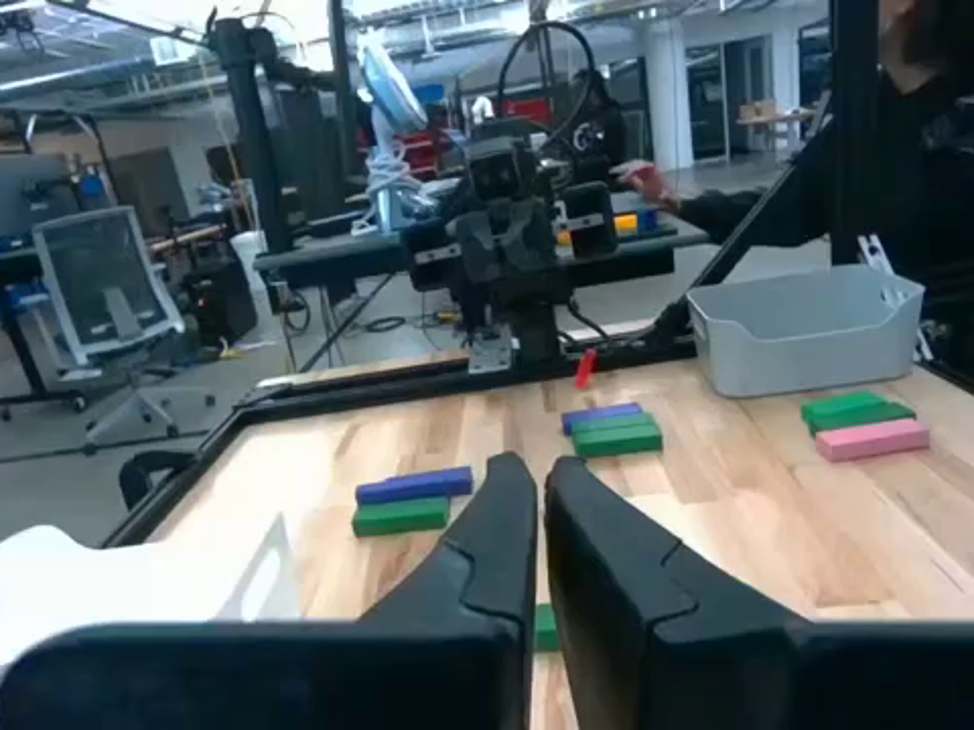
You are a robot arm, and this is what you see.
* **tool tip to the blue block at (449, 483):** 43.7 cm.
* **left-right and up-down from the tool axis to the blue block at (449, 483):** Left by 3.7 cm; down by 21.5 cm.
